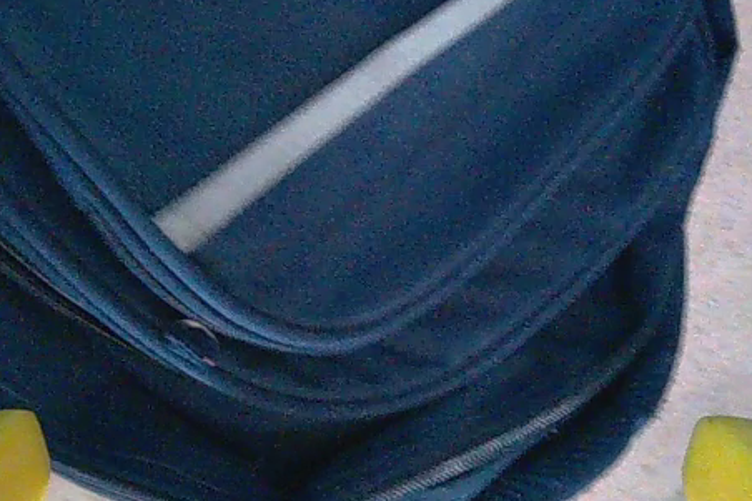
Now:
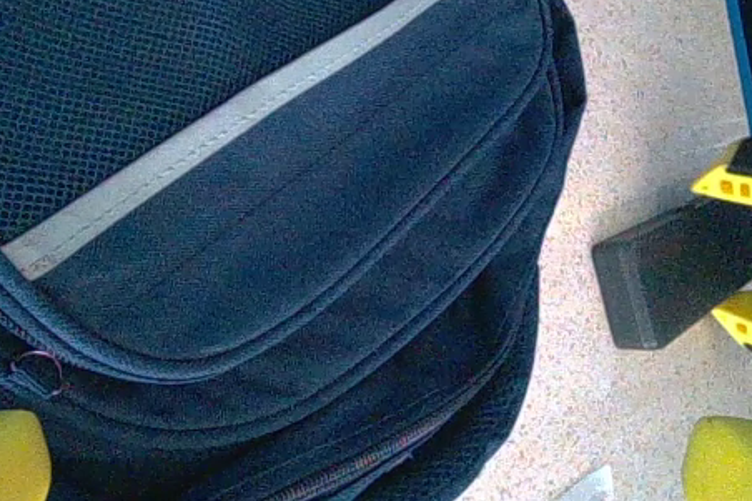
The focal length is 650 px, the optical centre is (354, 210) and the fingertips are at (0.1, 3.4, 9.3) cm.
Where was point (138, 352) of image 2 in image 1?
[287, 322]
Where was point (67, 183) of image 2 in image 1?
[211, 155]
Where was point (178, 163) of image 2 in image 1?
[317, 131]
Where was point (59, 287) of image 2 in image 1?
[209, 257]
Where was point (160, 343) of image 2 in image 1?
[307, 313]
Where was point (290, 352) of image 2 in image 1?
[433, 323]
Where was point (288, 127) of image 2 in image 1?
[422, 89]
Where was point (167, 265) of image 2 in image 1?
[311, 235]
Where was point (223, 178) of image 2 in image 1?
[362, 146]
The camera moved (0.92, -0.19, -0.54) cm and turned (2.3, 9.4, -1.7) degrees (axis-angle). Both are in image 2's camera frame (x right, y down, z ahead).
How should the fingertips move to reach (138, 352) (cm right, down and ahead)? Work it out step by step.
Match in image 1: (287, 322)
Lens distortion: small
Without the rotation = (287, 322) rotated by (-2.3, -9.4, 1.7) degrees = (171, 349)
Parallax in x = 171 - 138 = 33 px
Pixels from centre = 171 - 354 = -183 px
Depth = (focal length * move right - pixels from centre * move ahead) / parallax = (650 * 0.92 - (-183) * (-0.54)) / 33 = (598 - 98.82) / 33 = 499.18 / 33 = 15.1 cm
Right of the camera = (x - centre x) * depth / focal length = (138 - 354) * 15.1 / 650 = -5.0 cm
Down from the camera = (y - centre y) * depth / focal length = (352 - 210) * 15.1 / 650 = 3.3 cm
From the fingertips = (right, down, depth) - fingertips = (-5.0, 3.3, 15.1) - (0.1, 3.4, 9.3) = (-5.1, -0.1, 5.8) cm
Between the fingers? no
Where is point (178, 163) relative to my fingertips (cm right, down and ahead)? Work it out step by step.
Match in image 1: (317, 131)
Lens distortion: small
Without the rotation = (317, 131) rotated by (-2.3, -9.4, 1.7) degrees = (210, 153)
Parallax in x = 210 - 178 = 32 px
Pixels from centre = 210 - 354 = -144 px
Depth = (focal length * move right - pixels from centre * move ahead) / parallax = (650 * 0.92 - (-144) * (-0.54)) / 32 = (598 - 77.76) / 32 = 520.24 / 32 = 16.3 cm
Right of the camera = (x - centre x) * depth / focal length = (178 - 354) * 16.3 / 650 = -4.4 cm
Down from the camera = (y - centre y) * depth / focal length = (163 - 210) * 16.3 / 650 = -1.2 cm
From the fingertips = (right, down, depth) - fingertips = (-4.4, -1.2, 16.3) - (0.1, 3.4, 9.3) = (-4.5, -4.6, 7.0) cm
Between the fingers? no
